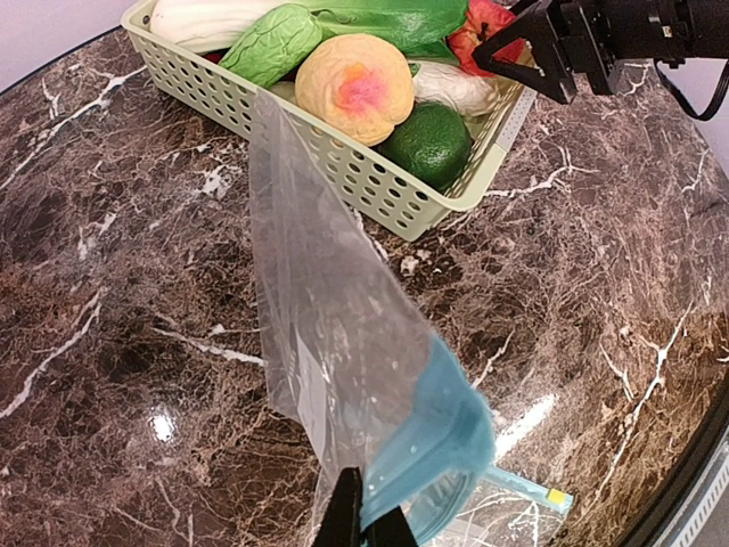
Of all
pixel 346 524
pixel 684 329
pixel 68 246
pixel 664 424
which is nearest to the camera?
pixel 346 524

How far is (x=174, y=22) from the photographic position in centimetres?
21.3

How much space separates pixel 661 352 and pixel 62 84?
2.177 feet

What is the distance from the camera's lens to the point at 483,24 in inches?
9.21

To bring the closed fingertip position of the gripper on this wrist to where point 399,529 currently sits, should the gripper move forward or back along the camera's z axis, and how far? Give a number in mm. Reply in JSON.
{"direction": "back", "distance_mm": 29}

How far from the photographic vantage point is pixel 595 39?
167mm

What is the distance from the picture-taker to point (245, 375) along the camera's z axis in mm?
247

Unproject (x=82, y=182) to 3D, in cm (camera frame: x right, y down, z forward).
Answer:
(-22.3, -7.5, 26.1)

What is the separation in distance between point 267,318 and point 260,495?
4.78 inches

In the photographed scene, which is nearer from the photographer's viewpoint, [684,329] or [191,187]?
[191,187]

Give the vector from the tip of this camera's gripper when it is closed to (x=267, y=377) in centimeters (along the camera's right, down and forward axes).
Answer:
(-6.1, 1.4, 15.7)

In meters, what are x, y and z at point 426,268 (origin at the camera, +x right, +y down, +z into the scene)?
(0.054, -0.005, 0.289)

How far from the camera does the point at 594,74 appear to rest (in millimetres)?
182

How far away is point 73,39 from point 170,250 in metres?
0.308

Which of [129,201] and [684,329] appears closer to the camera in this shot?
[129,201]

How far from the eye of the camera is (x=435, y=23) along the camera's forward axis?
0.751 feet

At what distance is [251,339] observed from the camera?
0.255 metres

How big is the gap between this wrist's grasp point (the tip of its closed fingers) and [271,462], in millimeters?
169

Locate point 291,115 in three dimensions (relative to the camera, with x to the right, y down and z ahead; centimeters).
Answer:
(-3.8, -9.4, 21.6)

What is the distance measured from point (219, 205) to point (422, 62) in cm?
19.5

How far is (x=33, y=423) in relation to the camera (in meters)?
0.207

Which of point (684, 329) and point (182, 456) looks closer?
point (182, 456)

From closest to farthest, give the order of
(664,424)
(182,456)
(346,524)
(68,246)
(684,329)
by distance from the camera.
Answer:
(346,524)
(182,456)
(68,246)
(664,424)
(684,329)

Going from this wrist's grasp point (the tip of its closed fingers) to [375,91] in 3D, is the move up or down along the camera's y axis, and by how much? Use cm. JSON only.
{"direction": "up", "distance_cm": 15.4}

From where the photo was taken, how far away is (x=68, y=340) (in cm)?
23.0

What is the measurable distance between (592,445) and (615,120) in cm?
38.1

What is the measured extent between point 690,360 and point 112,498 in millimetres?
560
